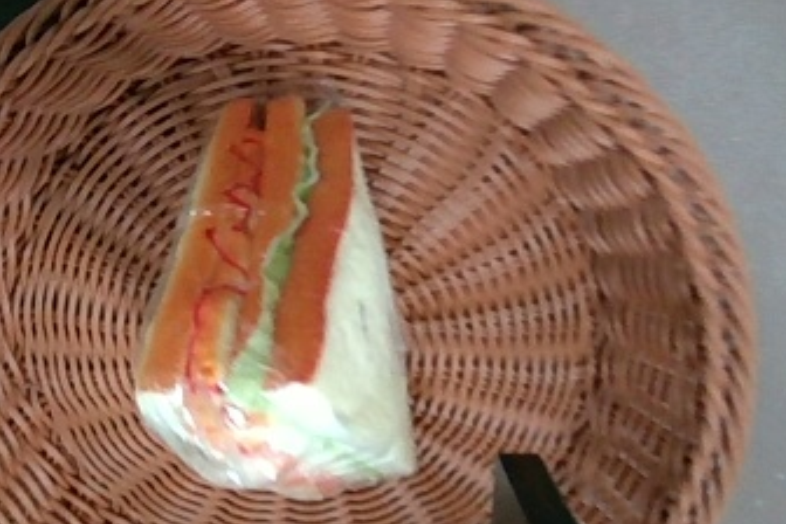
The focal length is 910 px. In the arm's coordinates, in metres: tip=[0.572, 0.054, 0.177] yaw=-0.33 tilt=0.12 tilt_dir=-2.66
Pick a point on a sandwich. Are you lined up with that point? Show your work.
Sandwich: at (277, 305)
Where the gripper would land: (266, 344)
Error right in the picture ≈ 0.002 m
Error up in the picture ≈ 0.005 m
Picture right, in the arm's axes = (cos(yaw), sin(yaw)) = (cos(-0.33), sin(-0.33)) = (0.946, -0.324)
Picture up, in the arm's axes = (-sin(yaw), cos(yaw)) = (0.324, 0.946)
Move = error right × picture right + error up × picture up = 0.002 × (0.946, -0.324) + 0.005 × (0.324, 0.946) = (0.004, 0.004) m
Goal = tip + move = (0.572, 0.054) + (0.004, 0.004) = (0.576, 0.058) m
Length of the move = √(0.004² + 0.004²) = 0.006 m
Lined up (within 0.02 m)? 0.006 < 0.02, so yes
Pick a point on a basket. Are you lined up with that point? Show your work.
Basket: at (574, 190)
Where the gripper would land: (266, 344)
Error right in the picture ≈ 0.093 m
Error up in the picture ≈ 0.009 m
Picture right, in the arm's axes = (cos(yaw), sin(yaw)) = (cos(-0.33), sin(-0.33)) = (0.946, -0.324)
Picture up, in the arm's axes = (-sin(yaw), cos(yaw)) = (0.324, 0.946)
Move = error right × picture right + error up × picture up = 0.093 × (0.946, -0.324) + 0.009 × (0.324, 0.946) = (0.091, -0.022) m
Goal = tip + move = (0.572, 0.054) + (0.091, -0.022) = (0.663, 0.032) m
Length of the move = √(0.091² + (-0.022)²) = 0.094 m
Lined up (within 0.02 m)? 0.094 ≥ 0.02, so no
